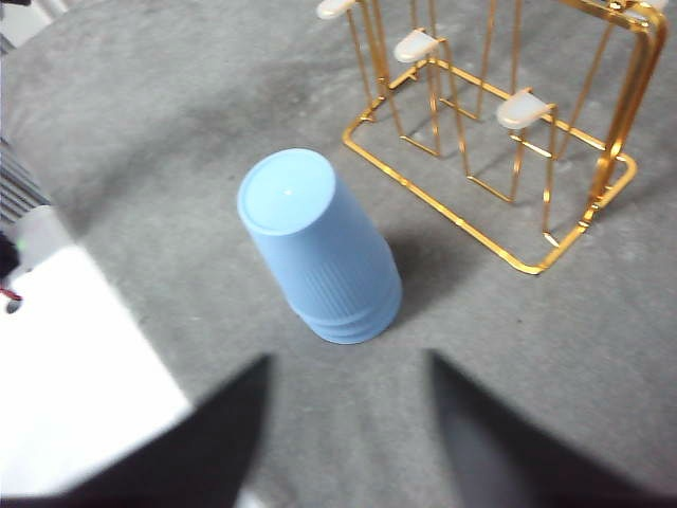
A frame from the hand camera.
Is pixel (286,87) nearer the camera than pixel (151,365) is? Answer yes or no.
no
Hey, which is nearer the camera, pixel (242,34) or pixel (238,306)?
pixel (238,306)
What margin of depth does pixel (196,126) have over the cupholder at (624,95)? Measure in millimeters. Digits only.
264
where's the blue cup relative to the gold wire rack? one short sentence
The blue cup is next to the gold wire rack, on its left side.
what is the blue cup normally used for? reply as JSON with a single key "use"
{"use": "holding drinks"}
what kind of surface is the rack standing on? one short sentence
It stands on a flat, mottled grey surface that looks like concrete or stone.
